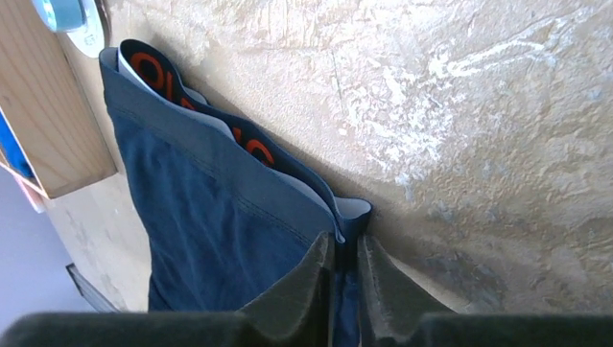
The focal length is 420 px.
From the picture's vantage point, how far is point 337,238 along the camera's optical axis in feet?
0.470

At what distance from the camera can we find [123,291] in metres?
0.555

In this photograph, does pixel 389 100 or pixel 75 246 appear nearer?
pixel 389 100

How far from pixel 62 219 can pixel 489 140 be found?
0.666 metres

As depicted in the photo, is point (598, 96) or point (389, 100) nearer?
point (598, 96)

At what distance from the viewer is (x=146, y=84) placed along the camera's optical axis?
0.192 meters

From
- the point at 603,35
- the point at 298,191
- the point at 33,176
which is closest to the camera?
the point at 603,35

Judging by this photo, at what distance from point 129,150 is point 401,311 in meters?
0.205

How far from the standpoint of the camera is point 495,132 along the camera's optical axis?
0.327 feet

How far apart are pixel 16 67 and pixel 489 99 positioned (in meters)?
0.302

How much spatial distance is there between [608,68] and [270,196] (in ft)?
0.404

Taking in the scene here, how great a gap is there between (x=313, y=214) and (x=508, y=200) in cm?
7.3

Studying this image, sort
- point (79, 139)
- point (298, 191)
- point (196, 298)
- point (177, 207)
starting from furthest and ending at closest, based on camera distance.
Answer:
point (79, 139), point (196, 298), point (177, 207), point (298, 191)

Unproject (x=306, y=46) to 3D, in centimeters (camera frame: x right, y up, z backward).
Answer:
(0.0, 4.0, -13.6)

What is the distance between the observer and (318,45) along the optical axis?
0.132m

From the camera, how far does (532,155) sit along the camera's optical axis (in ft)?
0.311

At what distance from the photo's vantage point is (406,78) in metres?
0.113

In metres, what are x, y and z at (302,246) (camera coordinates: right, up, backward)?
(-0.001, -0.030, -0.171)

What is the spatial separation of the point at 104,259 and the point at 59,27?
37.7 centimetres

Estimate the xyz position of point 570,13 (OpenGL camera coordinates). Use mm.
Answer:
(52, 32, -79)

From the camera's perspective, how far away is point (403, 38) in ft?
0.358

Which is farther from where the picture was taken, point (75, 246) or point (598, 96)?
point (75, 246)

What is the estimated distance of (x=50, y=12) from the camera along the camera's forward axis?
0.239 meters
